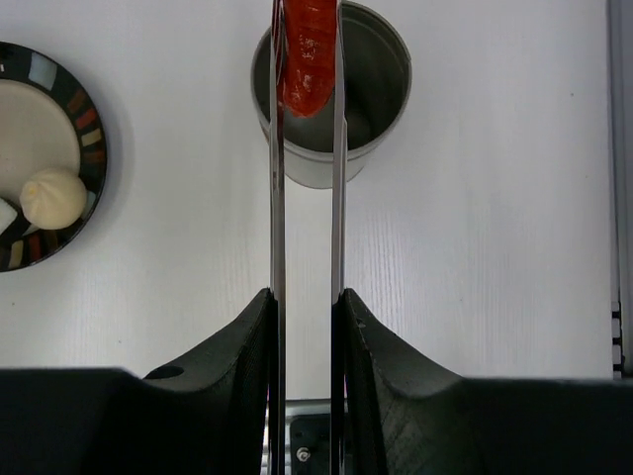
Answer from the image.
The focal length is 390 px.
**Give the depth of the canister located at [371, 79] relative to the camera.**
The canister located at [371, 79] sits about 12.7 in away.

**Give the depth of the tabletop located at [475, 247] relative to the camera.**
The tabletop located at [475, 247] sits about 16.2 in away.

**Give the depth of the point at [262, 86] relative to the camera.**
The point at [262, 86] sits about 10.2 in away.

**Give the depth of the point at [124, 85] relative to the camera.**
The point at [124, 85] sits about 15.7 in away.

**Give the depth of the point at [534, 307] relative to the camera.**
The point at [534, 307] sits about 16.3 in away.

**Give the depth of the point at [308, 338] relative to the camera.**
The point at [308, 338] sits about 16.0 in away.

